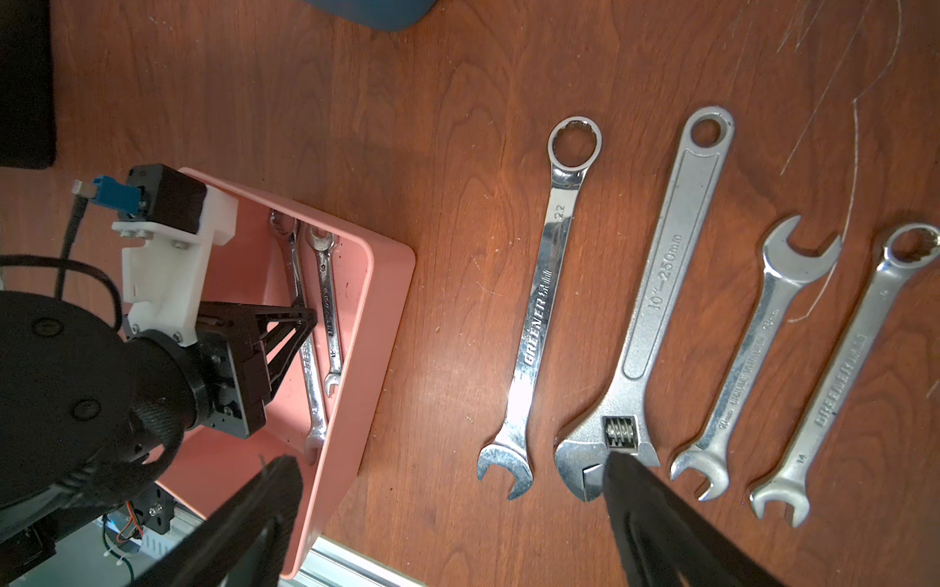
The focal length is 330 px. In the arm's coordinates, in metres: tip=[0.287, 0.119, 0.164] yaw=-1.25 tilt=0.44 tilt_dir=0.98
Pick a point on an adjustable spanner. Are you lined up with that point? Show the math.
Adjustable spanner: pixel (661, 284)
Spot straight below the gripper: (518, 342)
Error right in the picture ~ 0.087 m
Error up in the picture ~ 0.042 m
Picture right, in the arm's axes = (cos(yaw), sin(yaw)) = (cos(-1.25), sin(-1.25)) = (0.315, -0.949)
Picture up, in the arm's axes = (-sin(yaw), cos(yaw)) = (0.949, 0.315)
Move = error right * picture right + error up * picture up = 0.087 * (0.315, -0.949) + 0.042 * (0.949, 0.315) = (0.067, -0.069) m
New position = tip + move = (0.287, 0.119) + (0.067, -0.069) = (0.354, 0.050) m
Distance to move = sqrt(0.067**2 + (-0.069)**2) = 0.096 m
Lined up (within 0.02 m)? 0.096 >= 0.02, so no
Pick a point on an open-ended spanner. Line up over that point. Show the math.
Open-ended spanner: pixel (753, 350)
Spot straight below the gripper: (518, 342)
Error right in the picture ~ 0.139 m
Error up in the picture ~ 0.006 m (measured parallel to the ground, though from here the point appears below the landing spot)
Picture right, in the arm's axes = (cos(yaw), sin(yaw)) = (cos(-1.25), sin(-1.25)) = (0.315, -0.949)
Picture up, in the arm's axes = (-sin(yaw), cos(yaw)) = (0.949, 0.315)
Move = error right * picture right + error up * picture up = 0.139 * (0.315, -0.949) + 0.006 * (0.949, 0.315) = (0.049, -0.130) m
New position = tip + move = (0.287, 0.119) + (0.049, -0.130) = (0.336, -0.011) m
Distance to move = sqrt(0.049**2 + (-0.130)**2) = 0.139 m
Lined up before the move (within 0.02 m)? 0.139 >= 0.02, so no
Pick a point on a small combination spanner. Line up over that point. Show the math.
Small combination spanner: pixel (838, 366)
Spot straight below the gripper: (518, 342)
Error right in the picture ~ 0.178 m
Error up in the picture ~ 0.001 m
Picture right, in the arm's axes = (cos(yaw), sin(yaw)) = (cos(-1.25), sin(-1.25)) = (0.315, -0.949)
Picture up, in the arm's axes = (-sin(yaw), cos(yaw)) = (0.949, 0.315)
Move = error right * picture right + error up * picture up = 0.178 * (0.315, -0.949) + 0.001 * (0.949, 0.315) = (0.057, -0.169) m
New position = tip + move = (0.287, 0.119) + (0.057, -0.169) = (0.344, -0.050) m
Distance to move = sqrt(0.057**2 + (-0.169)**2) = 0.178 m
Lined up before the move (within 0.02 m)? 0.178 >= 0.02, so no
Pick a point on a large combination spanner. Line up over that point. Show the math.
Large combination spanner: pixel (546, 300)
Spot straight below the gripper: (518, 342)
Error right in the picture ~ 0.018 m
Error up in the picture ~ 0.029 m
Picture right, in the arm's axes = (cos(yaw), sin(yaw)) = (cos(-1.25), sin(-1.25)) = (0.315, -0.949)
Picture up, in the arm's axes = (-sin(yaw), cos(yaw)) = (0.949, 0.315)
Move = error right * picture right + error up * picture up = 0.018 * (0.315, -0.949) + 0.029 * (0.949, 0.315) = (0.033, -0.008) m
New position = tip + move = (0.287, 0.119) + (0.033, -0.008) = (0.320, 0.111) m
Distance to move = sqrt(0.033**2 + (-0.008)**2) = 0.034 m
Lined up before the move (within 0.02 m)? 0.034 >= 0.02, so no
